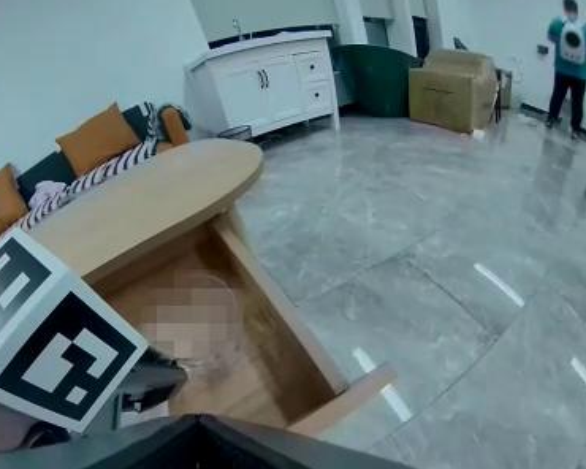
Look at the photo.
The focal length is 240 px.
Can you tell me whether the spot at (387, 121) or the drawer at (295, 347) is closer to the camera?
the drawer at (295, 347)
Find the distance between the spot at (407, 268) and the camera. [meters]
0.801 m.
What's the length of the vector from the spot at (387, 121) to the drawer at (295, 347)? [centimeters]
About 257.5 cm.
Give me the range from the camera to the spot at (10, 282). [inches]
The depth is 2.1 in.
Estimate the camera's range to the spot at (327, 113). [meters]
Its depth is about 2.096 m.
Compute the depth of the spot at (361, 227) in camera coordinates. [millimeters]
Estimated at 1000 mm.
